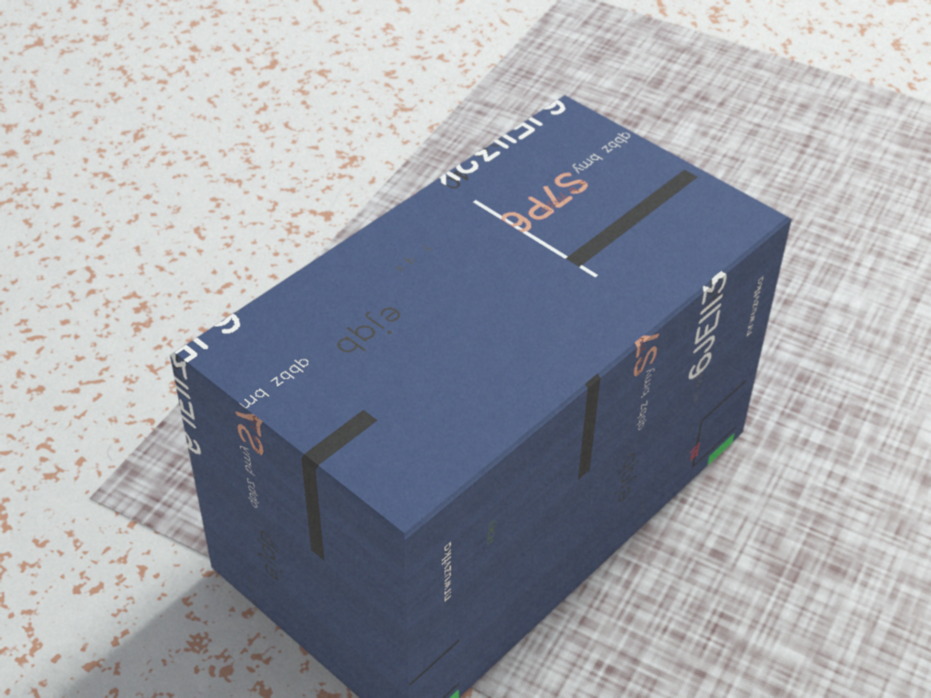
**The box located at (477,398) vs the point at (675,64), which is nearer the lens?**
Of the box located at (477,398) and the point at (675,64), nearest the camera position is the box located at (477,398).

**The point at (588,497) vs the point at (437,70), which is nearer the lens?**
Of the point at (588,497) and the point at (437,70), nearest the camera position is the point at (588,497).

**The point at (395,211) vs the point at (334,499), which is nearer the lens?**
Of the point at (395,211) and the point at (334,499), nearest the camera position is the point at (334,499).

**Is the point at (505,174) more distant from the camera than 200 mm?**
yes

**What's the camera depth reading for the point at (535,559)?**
From the lens, the point at (535,559) is about 309 mm away.

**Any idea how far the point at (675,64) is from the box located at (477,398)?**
As the crow flies, the point at (675,64) to the box located at (477,398) is 240 mm.

